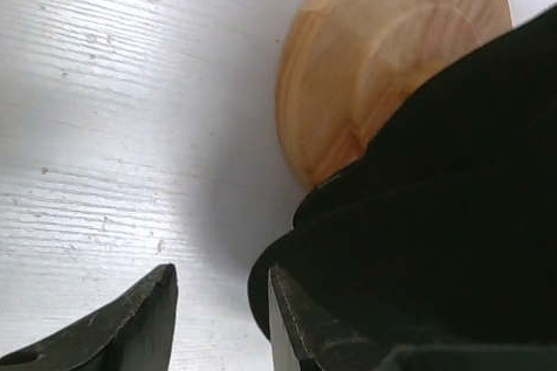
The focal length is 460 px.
**Question:** What's the along-axis gap between the gripper tips and the light wooden stand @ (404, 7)? (Unit: metres)
**Answer:** About 0.144 meters, forward only.

**Question:** Which side of the fingers is the light wooden stand on, and how far over? (Unit: metres)
**Answer:** From here, 0.086 meters right.

